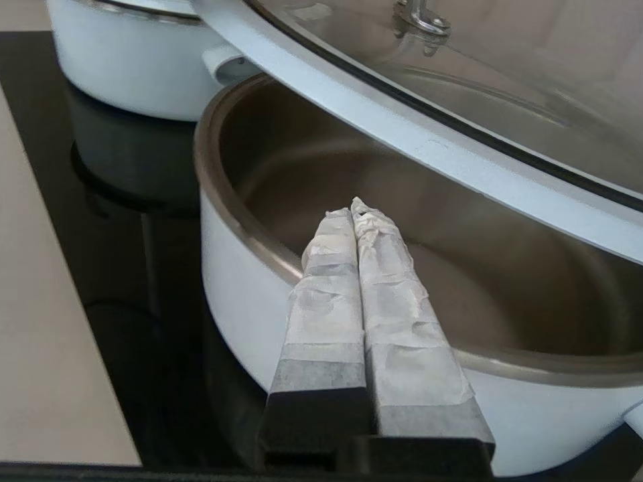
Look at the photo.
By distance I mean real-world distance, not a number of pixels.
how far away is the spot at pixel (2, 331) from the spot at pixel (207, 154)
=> about 16.0 centimeters
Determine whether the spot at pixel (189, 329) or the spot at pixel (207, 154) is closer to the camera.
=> the spot at pixel (207, 154)
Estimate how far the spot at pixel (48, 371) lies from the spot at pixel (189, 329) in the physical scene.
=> about 7.9 centimeters
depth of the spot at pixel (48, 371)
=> about 23.3 centimeters
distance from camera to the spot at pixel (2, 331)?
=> about 24.6 centimeters
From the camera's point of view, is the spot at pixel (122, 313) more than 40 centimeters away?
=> no
